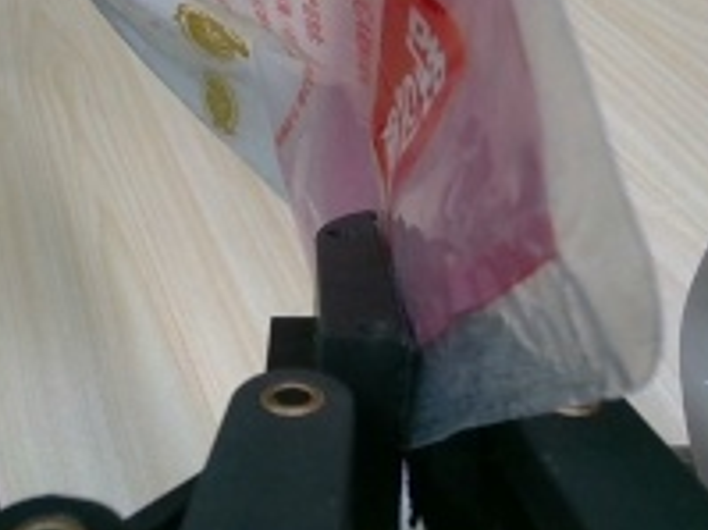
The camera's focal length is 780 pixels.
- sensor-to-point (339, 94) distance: 4.4 in.
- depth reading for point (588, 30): 14.4 in.
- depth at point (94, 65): 15.2 in.
